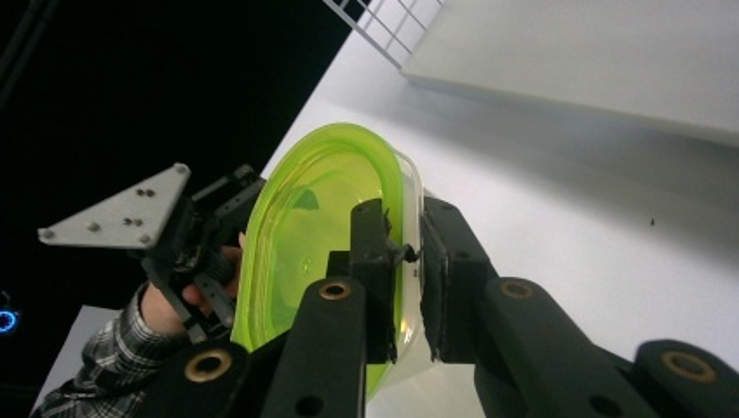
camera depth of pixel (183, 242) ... 28.0 centimeters.
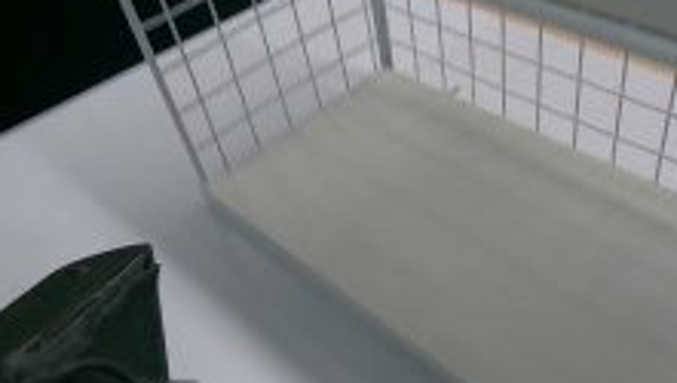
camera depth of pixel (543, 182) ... 34.7 centimeters.
